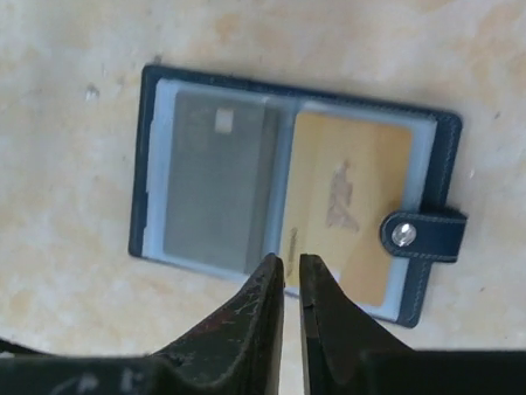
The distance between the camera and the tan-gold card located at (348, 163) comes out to 231 mm.
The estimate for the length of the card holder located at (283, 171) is 165 mm.
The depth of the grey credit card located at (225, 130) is 242 mm.
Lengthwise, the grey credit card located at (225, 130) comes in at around 84 mm.
